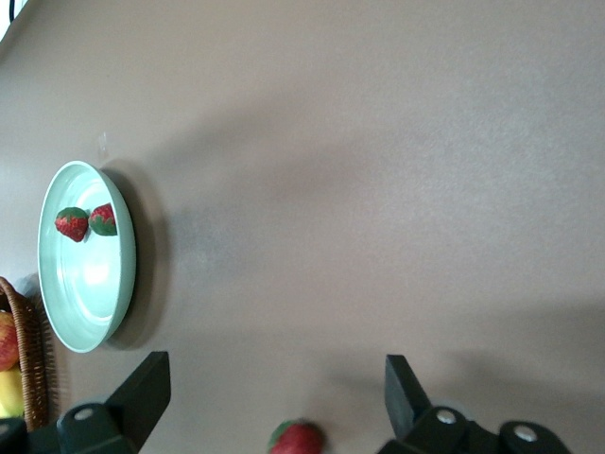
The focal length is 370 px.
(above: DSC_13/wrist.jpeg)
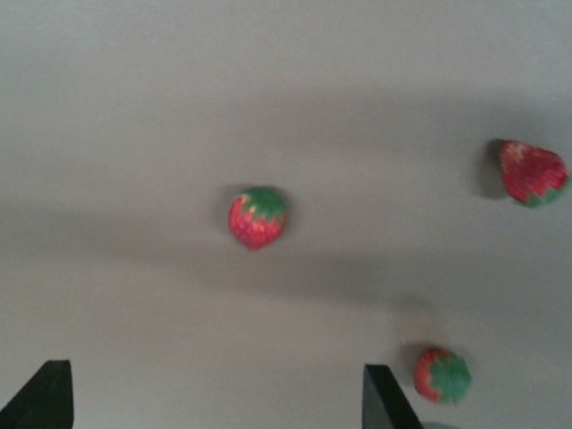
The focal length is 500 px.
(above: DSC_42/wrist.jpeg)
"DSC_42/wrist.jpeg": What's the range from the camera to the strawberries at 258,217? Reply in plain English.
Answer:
The depth is 26.2 centimeters.
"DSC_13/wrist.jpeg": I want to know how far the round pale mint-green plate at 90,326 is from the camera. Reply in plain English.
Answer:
Close to 38.6 centimeters.
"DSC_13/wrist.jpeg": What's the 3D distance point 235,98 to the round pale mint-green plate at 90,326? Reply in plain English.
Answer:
Best guess: 29.1 centimeters.
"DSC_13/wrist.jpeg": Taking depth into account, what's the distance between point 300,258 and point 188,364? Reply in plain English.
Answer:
roughly 15.3 centimeters
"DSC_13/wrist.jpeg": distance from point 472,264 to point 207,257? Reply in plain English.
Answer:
I get 19.8 centimeters.
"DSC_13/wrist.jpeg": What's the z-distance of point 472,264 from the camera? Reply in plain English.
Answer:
17.8 centimeters from the camera.
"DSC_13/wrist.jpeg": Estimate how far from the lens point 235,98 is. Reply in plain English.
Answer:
I'd estimate 27.4 centimeters.
